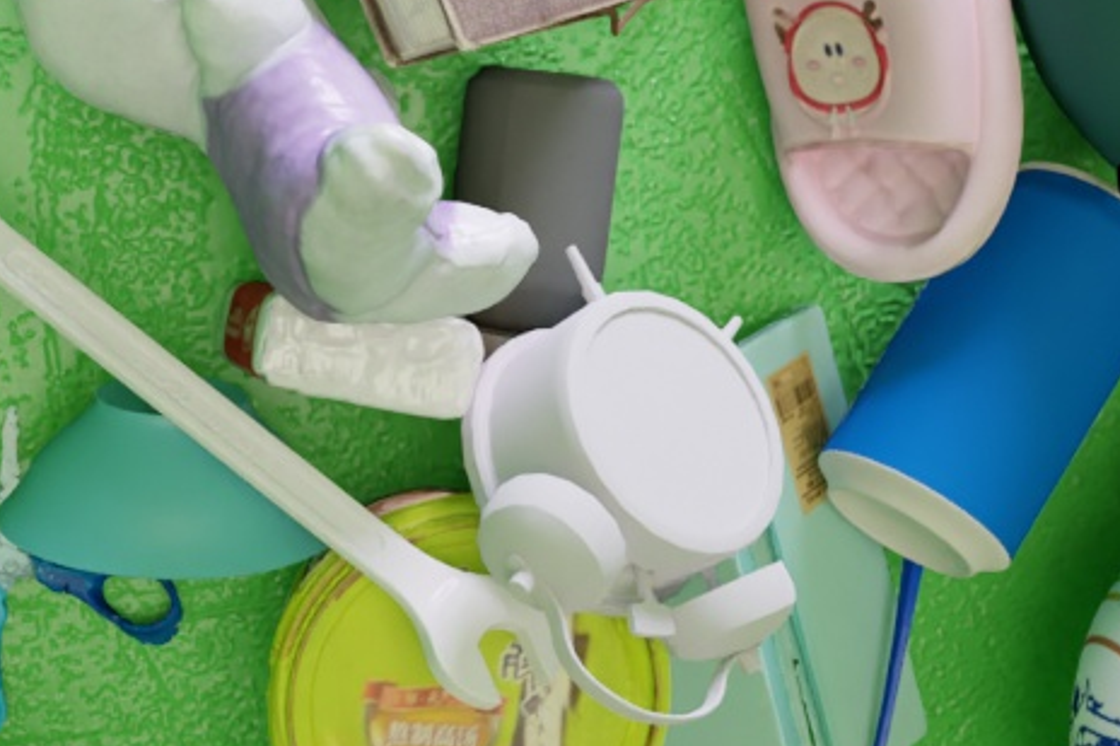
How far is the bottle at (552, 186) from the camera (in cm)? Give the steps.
Endpoints: (539, 70), (505, 339)
Actual size ≈ 10.0 cm
Apparent size = √((539 - 505)² + (339 - 70)²) = 271 px
Focal length ≈ 2210 px
Distance = focal length × actual size / apparent size = 2210 × 10.0 / 271 = 81.5 cm
